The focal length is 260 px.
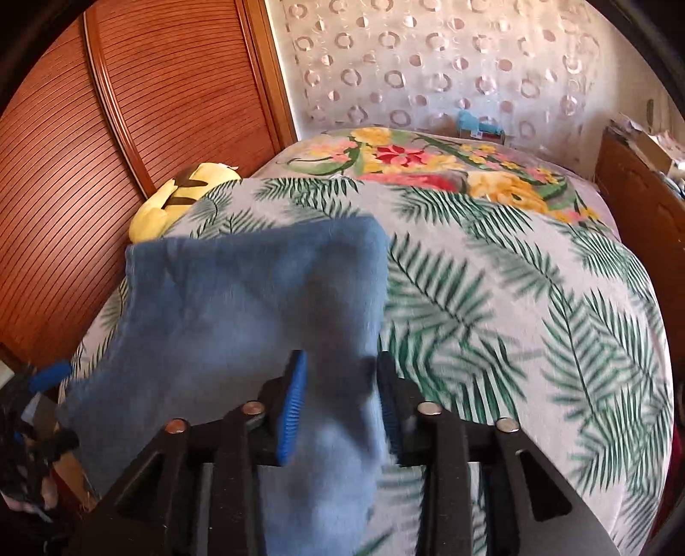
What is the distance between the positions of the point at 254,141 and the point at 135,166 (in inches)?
22.03

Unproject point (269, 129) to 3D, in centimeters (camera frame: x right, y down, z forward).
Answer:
(-32.0, -74.4, 103.1)

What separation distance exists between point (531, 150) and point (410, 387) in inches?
77.68

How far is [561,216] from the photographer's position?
62.2 cm

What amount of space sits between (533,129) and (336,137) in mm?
1307

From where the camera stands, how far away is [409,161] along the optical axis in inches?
35.73

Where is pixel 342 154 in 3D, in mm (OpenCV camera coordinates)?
(10, -544, 961)

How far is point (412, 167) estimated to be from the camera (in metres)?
0.874

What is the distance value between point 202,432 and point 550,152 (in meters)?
2.064

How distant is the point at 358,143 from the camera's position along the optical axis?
1023 millimetres

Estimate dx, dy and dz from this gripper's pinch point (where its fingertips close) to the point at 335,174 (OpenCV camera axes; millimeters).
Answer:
(-17, -441, 731)

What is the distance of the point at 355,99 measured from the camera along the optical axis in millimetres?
1544

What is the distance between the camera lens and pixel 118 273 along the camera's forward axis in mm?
614

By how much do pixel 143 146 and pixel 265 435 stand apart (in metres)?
0.892

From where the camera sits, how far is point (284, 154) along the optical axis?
1009 millimetres

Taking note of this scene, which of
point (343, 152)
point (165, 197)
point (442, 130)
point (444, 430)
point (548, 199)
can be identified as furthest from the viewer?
point (442, 130)

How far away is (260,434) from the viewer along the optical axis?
0.065 m

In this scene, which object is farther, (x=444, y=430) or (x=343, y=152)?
(x=343, y=152)

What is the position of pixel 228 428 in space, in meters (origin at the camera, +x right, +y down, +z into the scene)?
(-0.030, 0.037, 0.062)

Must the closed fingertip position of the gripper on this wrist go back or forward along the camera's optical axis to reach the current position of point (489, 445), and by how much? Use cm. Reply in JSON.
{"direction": "back", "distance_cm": 7.2}

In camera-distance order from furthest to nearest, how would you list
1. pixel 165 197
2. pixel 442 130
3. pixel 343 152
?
1. pixel 442 130
2. pixel 343 152
3. pixel 165 197

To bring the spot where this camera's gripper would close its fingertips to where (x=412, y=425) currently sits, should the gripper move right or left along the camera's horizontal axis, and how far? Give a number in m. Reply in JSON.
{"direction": "right", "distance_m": 0.019}

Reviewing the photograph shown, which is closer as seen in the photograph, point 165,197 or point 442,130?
point 165,197

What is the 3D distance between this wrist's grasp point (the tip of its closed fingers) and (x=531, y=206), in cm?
86.7

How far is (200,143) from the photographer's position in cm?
74.3

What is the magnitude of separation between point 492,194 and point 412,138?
0.520 metres

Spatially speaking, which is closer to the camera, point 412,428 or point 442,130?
point 412,428
